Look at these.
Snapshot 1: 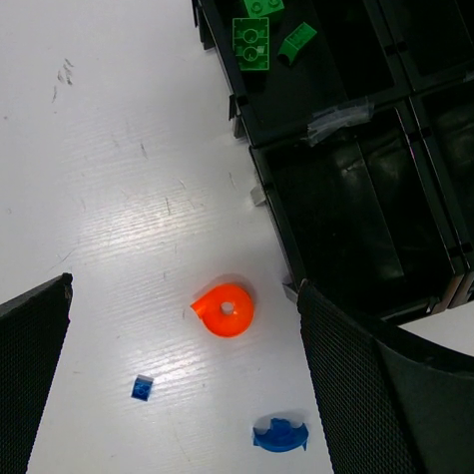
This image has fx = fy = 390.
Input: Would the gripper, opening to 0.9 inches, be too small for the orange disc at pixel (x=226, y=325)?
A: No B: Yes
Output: B
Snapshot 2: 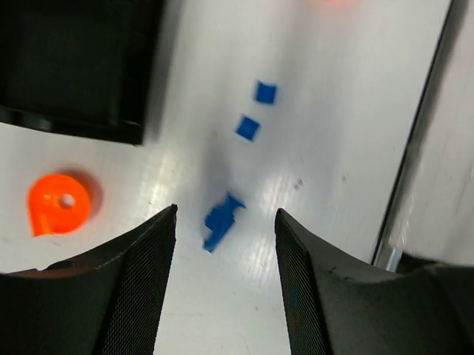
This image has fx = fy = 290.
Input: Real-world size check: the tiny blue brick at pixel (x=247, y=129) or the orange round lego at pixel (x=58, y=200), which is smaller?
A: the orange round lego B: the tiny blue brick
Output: B
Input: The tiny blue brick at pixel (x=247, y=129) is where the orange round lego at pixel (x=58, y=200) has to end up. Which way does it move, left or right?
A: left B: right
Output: B
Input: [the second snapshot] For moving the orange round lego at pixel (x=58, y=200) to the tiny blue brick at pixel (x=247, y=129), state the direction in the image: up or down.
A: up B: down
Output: A
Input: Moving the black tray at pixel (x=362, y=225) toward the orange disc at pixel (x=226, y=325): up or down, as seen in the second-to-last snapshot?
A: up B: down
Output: B
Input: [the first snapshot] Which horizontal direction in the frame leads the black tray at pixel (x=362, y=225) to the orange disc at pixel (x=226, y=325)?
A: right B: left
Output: B
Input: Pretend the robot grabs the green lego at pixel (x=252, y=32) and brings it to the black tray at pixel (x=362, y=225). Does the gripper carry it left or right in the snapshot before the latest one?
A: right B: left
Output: A
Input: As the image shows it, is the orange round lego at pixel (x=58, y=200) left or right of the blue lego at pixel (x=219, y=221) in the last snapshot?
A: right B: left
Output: B
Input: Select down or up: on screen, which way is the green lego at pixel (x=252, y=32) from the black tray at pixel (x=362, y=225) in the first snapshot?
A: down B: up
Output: B
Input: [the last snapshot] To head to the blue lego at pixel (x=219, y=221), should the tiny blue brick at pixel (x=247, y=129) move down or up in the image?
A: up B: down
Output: B
